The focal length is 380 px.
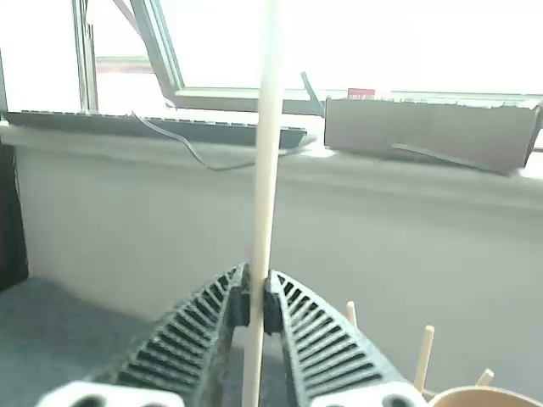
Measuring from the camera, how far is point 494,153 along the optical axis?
1.059 ft

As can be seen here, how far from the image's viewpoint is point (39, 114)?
53.3cm

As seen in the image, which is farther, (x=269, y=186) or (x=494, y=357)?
(x=494, y=357)

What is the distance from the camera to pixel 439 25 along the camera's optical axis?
2.062ft

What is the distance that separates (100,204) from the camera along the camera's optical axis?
22.34 inches

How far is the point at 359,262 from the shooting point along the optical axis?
16.63 inches

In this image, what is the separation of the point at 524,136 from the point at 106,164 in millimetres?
500

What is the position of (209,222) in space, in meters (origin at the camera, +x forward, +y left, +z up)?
(0.491, 0.092, -0.024)

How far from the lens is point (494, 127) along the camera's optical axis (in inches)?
12.41

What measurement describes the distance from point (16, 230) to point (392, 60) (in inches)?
28.33

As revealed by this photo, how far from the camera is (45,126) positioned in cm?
54.4

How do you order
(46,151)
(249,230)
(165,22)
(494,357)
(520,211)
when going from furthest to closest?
1. (165,22)
2. (46,151)
3. (249,230)
4. (494,357)
5. (520,211)

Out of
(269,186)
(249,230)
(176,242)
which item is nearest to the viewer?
(269,186)

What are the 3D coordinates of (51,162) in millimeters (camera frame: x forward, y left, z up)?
(589, 353, 64)

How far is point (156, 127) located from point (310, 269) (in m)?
0.243

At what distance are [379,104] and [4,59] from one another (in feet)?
1.983

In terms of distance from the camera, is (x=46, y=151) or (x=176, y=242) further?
(x=46, y=151)

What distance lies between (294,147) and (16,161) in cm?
49.9

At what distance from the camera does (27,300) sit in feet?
2.088

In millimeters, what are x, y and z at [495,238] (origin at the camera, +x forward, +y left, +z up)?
(360, -201, -33)

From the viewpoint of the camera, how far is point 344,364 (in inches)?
3.45

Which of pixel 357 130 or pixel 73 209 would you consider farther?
pixel 73 209

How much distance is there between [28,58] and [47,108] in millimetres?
84
